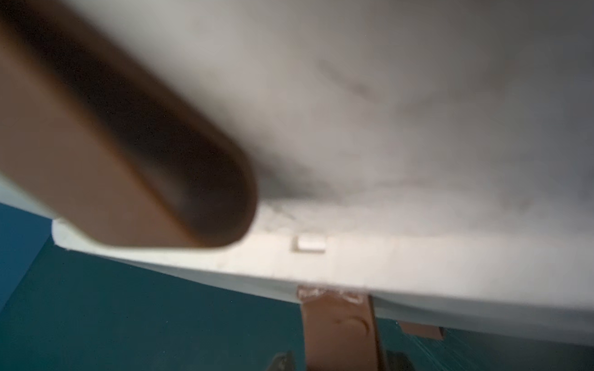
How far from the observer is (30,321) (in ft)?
1.42

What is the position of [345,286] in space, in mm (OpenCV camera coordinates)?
(11, 21, 67)

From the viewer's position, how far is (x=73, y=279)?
424 millimetres

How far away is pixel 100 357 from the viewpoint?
1.068 ft

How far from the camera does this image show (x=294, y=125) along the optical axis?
4.5 centimetres

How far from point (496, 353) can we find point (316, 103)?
7.08 inches

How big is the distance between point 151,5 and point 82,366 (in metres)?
0.41

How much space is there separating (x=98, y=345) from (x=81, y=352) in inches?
1.09

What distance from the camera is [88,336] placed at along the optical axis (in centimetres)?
35.2

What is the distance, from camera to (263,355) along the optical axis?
0.23m

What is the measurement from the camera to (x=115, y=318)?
13.39 inches

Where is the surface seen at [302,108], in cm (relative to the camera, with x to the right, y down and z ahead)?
(0.1, -1.0, 4.3)

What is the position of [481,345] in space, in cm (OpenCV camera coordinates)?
(10.3, 8.3, 15.6)

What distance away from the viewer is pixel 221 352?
24.9 centimetres

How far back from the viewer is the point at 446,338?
166mm
